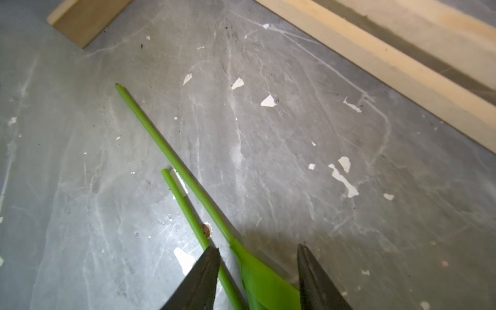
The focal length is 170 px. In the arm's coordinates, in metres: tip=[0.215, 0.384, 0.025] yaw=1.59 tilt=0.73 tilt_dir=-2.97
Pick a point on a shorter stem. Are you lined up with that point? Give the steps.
Shorter stem: pixel (185, 204)
Going straight down, the gripper lands at: (257, 248)
Error right in the picture ≈ -0.050 m
Error up in the picture ≈ 0.025 m
Picture right, in the arm's axes = (cos(yaw), sin(yaw)) = (cos(1.59), sin(1.59)) = (-0.019, 1.000)
Picture up, in the arm's axes = (-sin(yaw), cos(yaw)) = (-1.000, -0.019)
Move = error right × picture right + error up × picture up = -0.050 × (-0.019, 1.000) + 0.025 × (-1.000, -0.019) = (-0.024, -0.050) m
New position = tip + move = (0.215, 0.384) + (-0.024, -0.050) = (0.191, 0.334) m
Length of the move = √((-0.024)² + (-0.050)²) = 0.055 m
Lined up (within 0.02 m)? 0.055 ≥ 0.02, so no
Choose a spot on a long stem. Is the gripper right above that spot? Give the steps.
Long stem: pixel (166, 150)
Going straight down, the gripper lands at: (257, 248)
Error right in the picture ≈ -0.068 m
Error up in the picture ≈ 0.060 m
Picture right, in the arm's axes = (cos(yaw), sin(yaw)) = (cos(1.59), sin(1.59)) = (-0.019, 1.000)
Picture up, in the arm's axes = (-sin(yaw), cos(yaw)) = (-1.000, -0.019)
Move = error right × picture right + error up × picture up = -0.068 × (-0.019, 1.000) + 0.060 × (-1.000, -0.019) = (-0.059, -0.069) m
New position = tip + move = (0.215, 0.384) + (-0.059, -0.069) = (0.156, 0.315) m
Length of the move = √((-0.059)² + (-0.069)²) = 0.091 m
Lined up (within 0.02 m)? 0.091 ≥ 0.02, so no
